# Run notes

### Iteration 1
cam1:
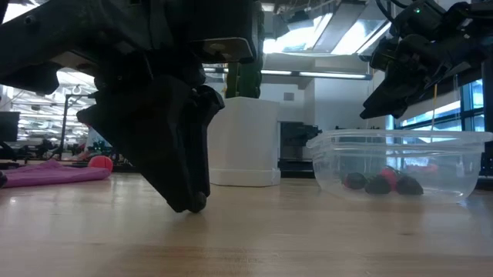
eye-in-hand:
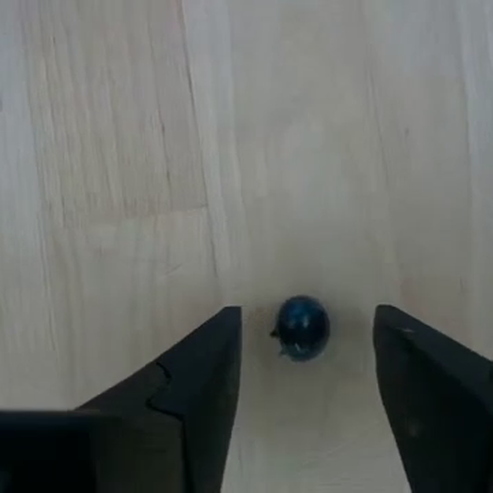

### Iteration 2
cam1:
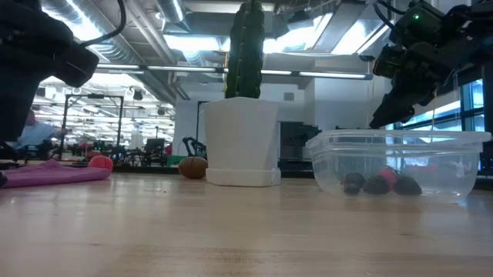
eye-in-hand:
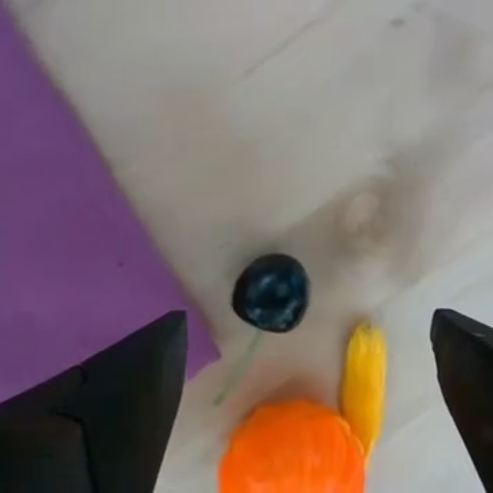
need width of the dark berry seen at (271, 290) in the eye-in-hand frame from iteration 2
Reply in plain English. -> It measures about 24 millimetres.
